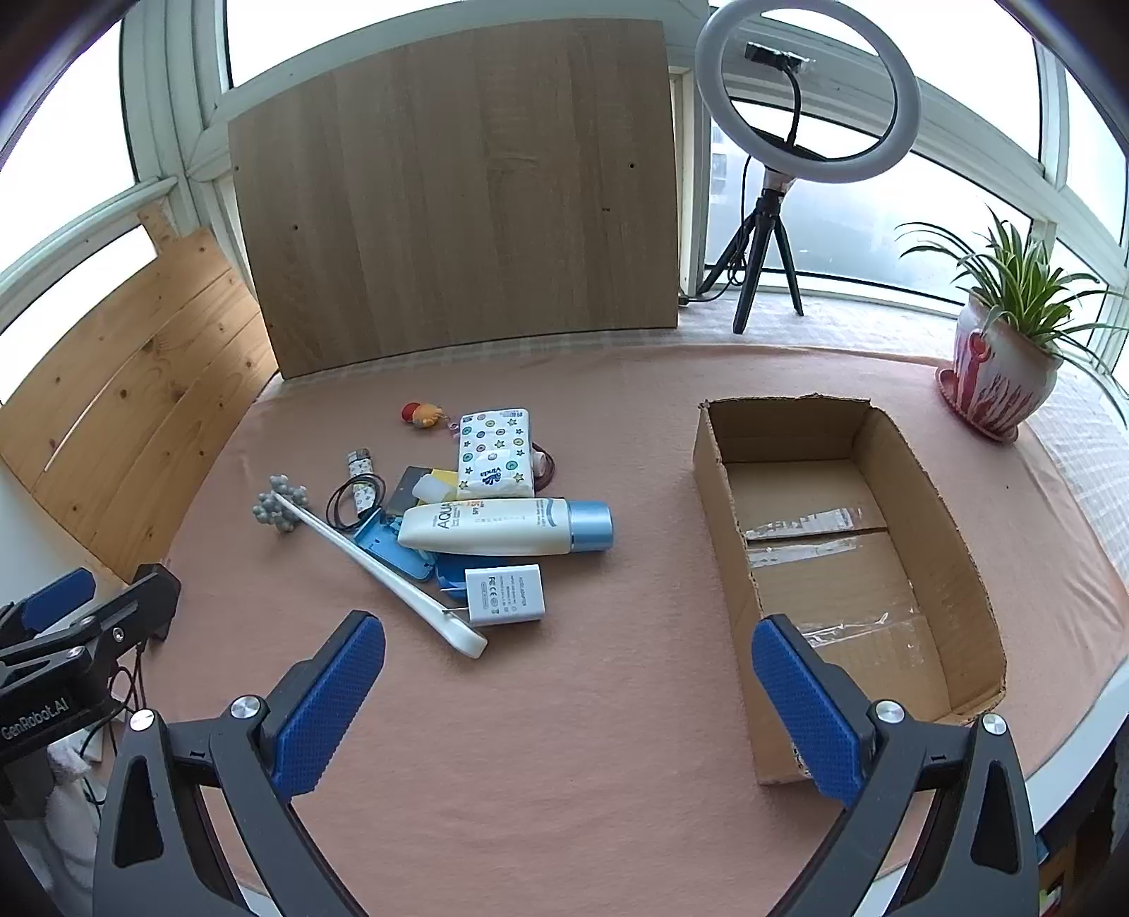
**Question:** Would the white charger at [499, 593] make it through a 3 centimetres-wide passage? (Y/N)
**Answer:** N.

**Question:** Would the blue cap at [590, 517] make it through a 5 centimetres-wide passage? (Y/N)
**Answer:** Y.

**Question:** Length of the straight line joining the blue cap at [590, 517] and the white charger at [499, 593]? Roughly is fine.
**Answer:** ~8 centimetres.

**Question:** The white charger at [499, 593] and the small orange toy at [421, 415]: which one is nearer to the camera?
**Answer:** The white charger.

